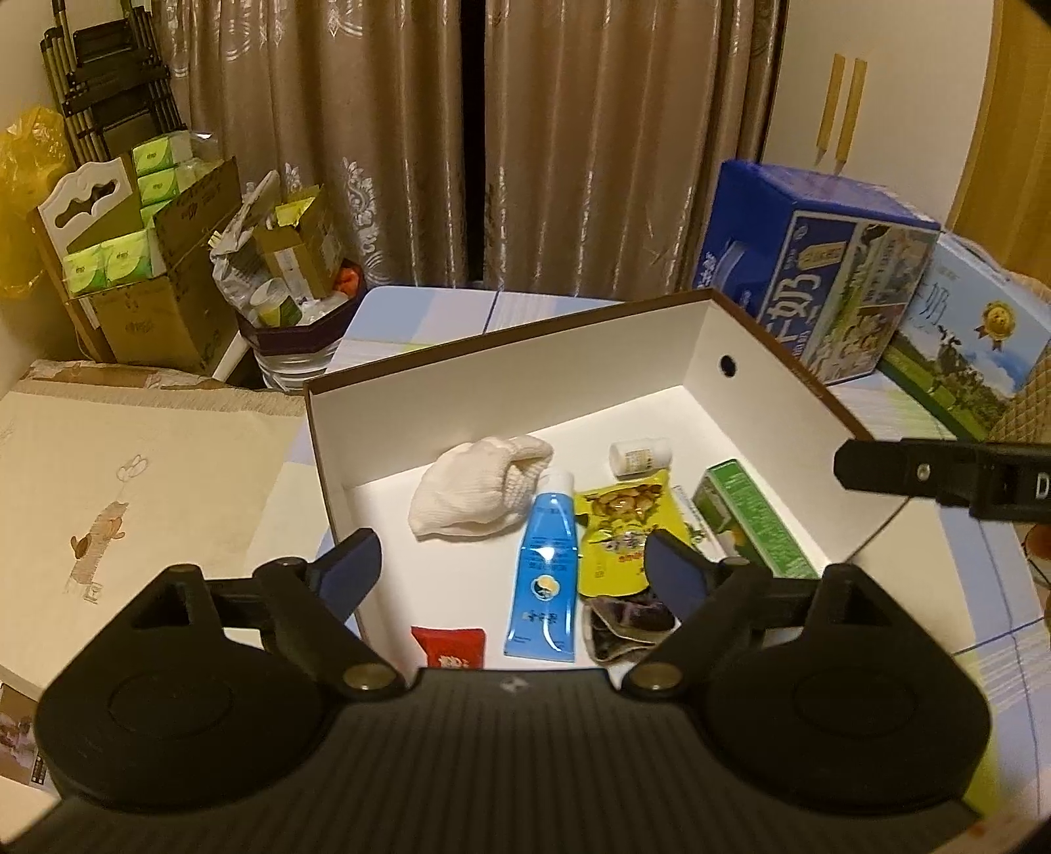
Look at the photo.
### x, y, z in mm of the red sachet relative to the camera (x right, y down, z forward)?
-40, 144, 280

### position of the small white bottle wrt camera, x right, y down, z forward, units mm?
98, 30, 380

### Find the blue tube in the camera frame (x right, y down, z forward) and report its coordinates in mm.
21, 105, 320

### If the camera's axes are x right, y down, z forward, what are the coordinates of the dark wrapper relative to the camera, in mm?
67, 126, 273

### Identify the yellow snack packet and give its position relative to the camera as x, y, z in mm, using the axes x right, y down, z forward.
71, 79, 323

